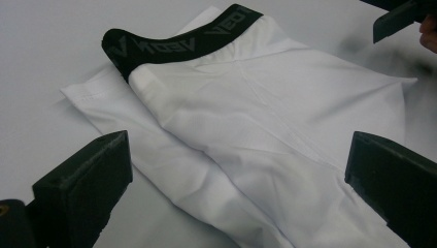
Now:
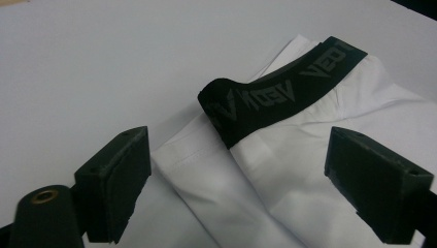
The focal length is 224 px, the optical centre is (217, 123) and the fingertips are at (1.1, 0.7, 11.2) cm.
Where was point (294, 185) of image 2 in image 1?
[181, 104]
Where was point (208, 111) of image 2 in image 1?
[109, 55]
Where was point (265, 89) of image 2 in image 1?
[168, 43]
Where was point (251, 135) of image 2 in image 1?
[140, 67]
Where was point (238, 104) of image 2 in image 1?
[129, 46]
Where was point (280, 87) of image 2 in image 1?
[184, 42]
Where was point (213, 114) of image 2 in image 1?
[112, 56]
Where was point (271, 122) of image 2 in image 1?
[163, 61]
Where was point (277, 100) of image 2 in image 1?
[176, 50]
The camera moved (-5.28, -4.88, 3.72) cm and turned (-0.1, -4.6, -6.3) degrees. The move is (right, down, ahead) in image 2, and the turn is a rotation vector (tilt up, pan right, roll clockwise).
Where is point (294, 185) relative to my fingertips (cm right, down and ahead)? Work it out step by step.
Same point in image 1: (181, 104)
Lens distortion: small
Without the rotation = (181, 104) rotated by (0.1, 4.6, 6.3) degrees = (202, 101)
Parallax in x = 202 − 294 = -92 px
Pixels from centre = 202 − 217 = -15 px
Depth = (focal length × move right − pixels from centre × move ahead) / parallax = (224 × (-5.28) − (-15) × 3.72) / (-92) = (-1182.72 − (-55.8)) / (-92) = -1126.92 / (-92) = 12.2 cm
Right of the camera = (x − centre x) × depth / focal length = (294 − 217) × 12.2 / 224 = 4.2 cm
Down from the camera = (y − centre y) × depth / focal length = (185 − 123) × 12.2 / 224 = 3.4 cm
Offset = (right, down, depth) − fingertips = (4.2, 3.4, 12.2) − (1.1, 0.7, 11.2) = (3.1, 2.7, 1.0) cm
Between the fingers? no
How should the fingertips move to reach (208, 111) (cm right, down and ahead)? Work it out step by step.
Same point in image 1: (109, 55)
Lens distortion: small
Without the rotation = (109, 55) rotated by (0.1, 4.6, 6.3) degrees = (138, 47)
Parallax in x = 138 − 208 = -70 px
Pixels from centre = 138 − 217 = -79 px
Depth = (focal length × move right − pixels from centre × move ahead) / parallax = (224 × (-5.28) − (-79) × 3.72) / (-70) = (-1182.72 − (-293.88)) / (-70) = -888.84 / (-70) = 12.7 cm
Right of the camera = (x − centre x) × depth / focal length = (208 − 217) × 12.7 / 224 = -0.5 cm
Down from the camera = (y − centre y) × depth / focal length = (111 − 123) × 12.7 / 224 = -0.7 cm
Offset = (right, down, depth) − fingertips = (-0.5, -0.7, 12.7) − (1.1, 0.7, 11.2) = (-1.6, -1.4, 1.5) cm
Between the fingers? no
